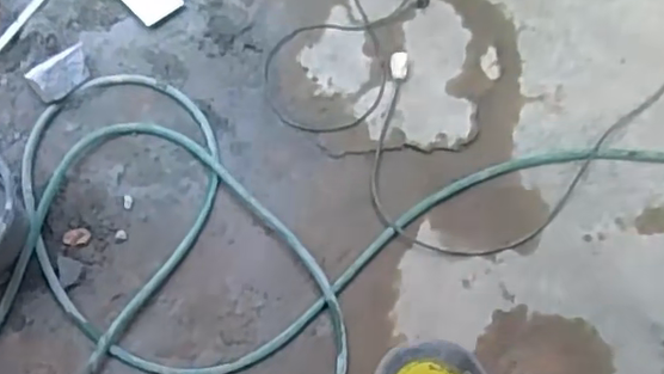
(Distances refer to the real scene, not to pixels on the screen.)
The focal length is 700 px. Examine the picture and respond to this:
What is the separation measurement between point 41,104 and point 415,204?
3.004 ft

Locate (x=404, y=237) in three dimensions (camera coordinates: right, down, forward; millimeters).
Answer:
(159, 118, 1594)

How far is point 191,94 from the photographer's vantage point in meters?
1.693

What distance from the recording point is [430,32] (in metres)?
1.793

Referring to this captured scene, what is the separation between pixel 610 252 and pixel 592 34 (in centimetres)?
56.6

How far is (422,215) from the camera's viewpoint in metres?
1.619

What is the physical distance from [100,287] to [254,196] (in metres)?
0.399

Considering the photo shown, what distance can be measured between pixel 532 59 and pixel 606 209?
420mm

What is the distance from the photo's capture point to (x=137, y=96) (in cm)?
167.2

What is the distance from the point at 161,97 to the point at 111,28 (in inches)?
9.58

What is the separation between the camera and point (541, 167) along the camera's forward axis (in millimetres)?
1681

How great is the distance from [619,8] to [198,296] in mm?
1261

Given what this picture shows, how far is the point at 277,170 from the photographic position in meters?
1.645

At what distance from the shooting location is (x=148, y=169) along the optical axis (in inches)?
63.63

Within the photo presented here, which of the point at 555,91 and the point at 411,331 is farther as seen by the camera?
the point at 555,91

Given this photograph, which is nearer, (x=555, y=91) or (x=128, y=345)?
(x=128, y=345)

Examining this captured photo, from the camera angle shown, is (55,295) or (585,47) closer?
(55,295)

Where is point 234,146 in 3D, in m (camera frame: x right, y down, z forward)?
(-0.236, -0.093, 1.665)

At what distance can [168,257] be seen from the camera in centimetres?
152.5

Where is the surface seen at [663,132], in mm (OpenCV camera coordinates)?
(771, -122, 1714)

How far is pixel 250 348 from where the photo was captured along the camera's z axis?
147.2cm
